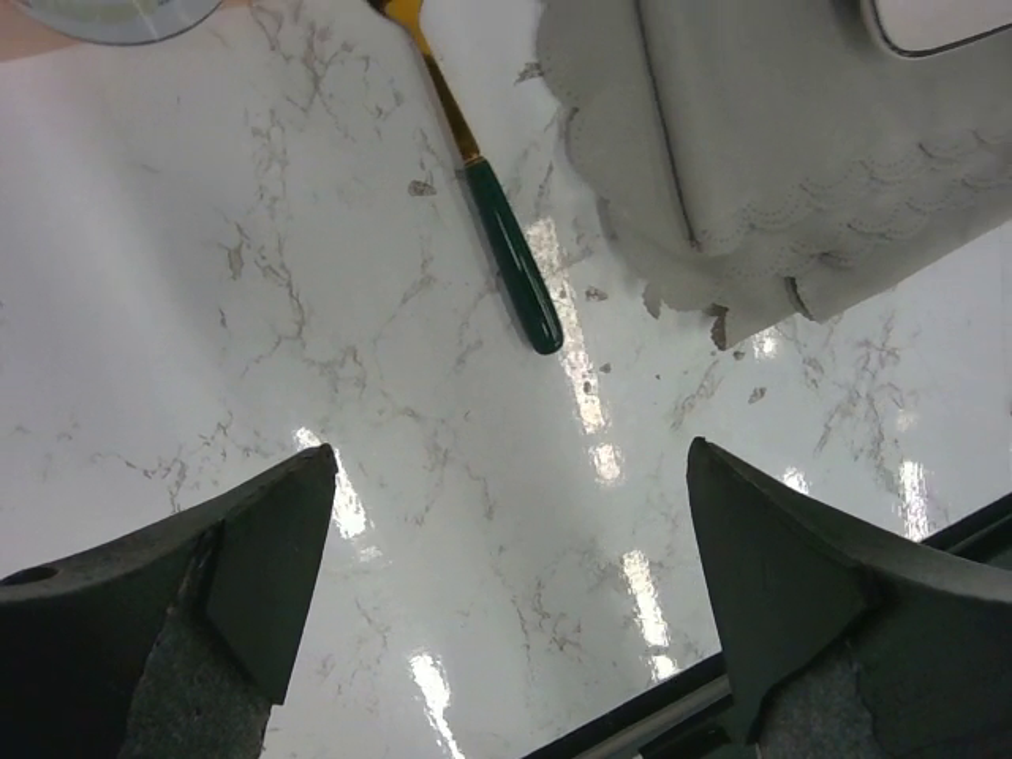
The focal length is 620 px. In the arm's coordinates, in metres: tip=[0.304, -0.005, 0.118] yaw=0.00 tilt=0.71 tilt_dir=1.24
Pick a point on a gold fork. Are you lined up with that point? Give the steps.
Gold fork: pixel (522, 277)
Spot straight below the gripper: (437, 371)
Gap right in the image ≈ 0.034 m
Gap up in the image ≈ 0.038 m
Image right, in the arm's axes = (cos(yaw), sin(yaw)) = (cos(0.00), sin(0.00)) = (1.000, 0.000)
Image up, in the arm's axes = (-sin(yaw), cos(yaw)) = (0.000, 1.000)
Move = gap right * image right + gap up * image up = 0.034 * (1.000, 0.000) + 0.038 * (0.000, 1.000) = (0.034, 0.038) m
New position = tip + move = (0.304, -0.005) + (0.034, 0.038) = (0.338, 0.033) m
Distance to move = sqrt(0.034^2 + 0.038^2) = 0.051 m
Lined up (within 0.02 m)? 0.051 >= 0.02, so no
